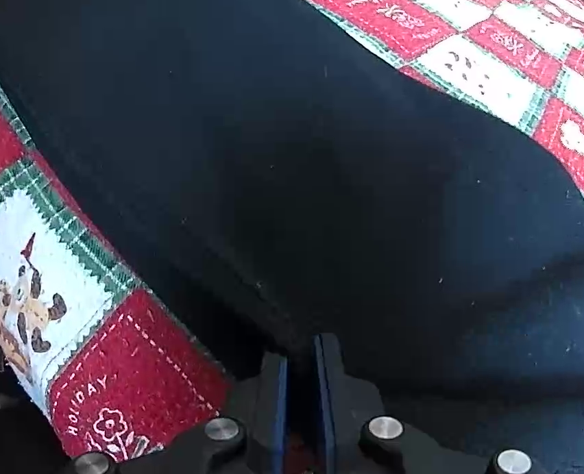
**So how far away from us is the spot at pixel (407,111) in this picture, in centimetres? Tell me briefly.**
Roughly 17.9 cm.

**What distance is there between the spot at pixel (324,326) and the spot at pixel (187,239), in centimetres? Tell me briefly.**
Approximately 5.3 cm.

**Which has the lower depth value, the spot at pixel (211,333) or the spot at pixel (8,125)? Answer in a sentence.**
Pretty sure it's the spot at pixel (211,333).

**How far away from the viewer does the spot at pixel (563,338) sit, in centimetres? Answer in a sentence.**
The depth is 13.0 cm.

**What is the distance between the spot at pixel (563,338) and the spot at pixel (407,111), measured point to point, in centimetres? Answer in a sentence.**
That's roughly 11.8 cm.

**Give the depth of the spot at pixel (324,326) relative to the camera. Report lengths in centimetres. Tell me briefly.**
Around 13.0 cm.

**Checking: how far is the spot at pixel (524,276) from my camera right now, in centimetres? Answer in a sentence.**
That's 14.4 cm.

**Depth to the spot at pixel (187,239), please. Report lengths in centimetres. Tell me briefly.**
13.8 cm, roughly.

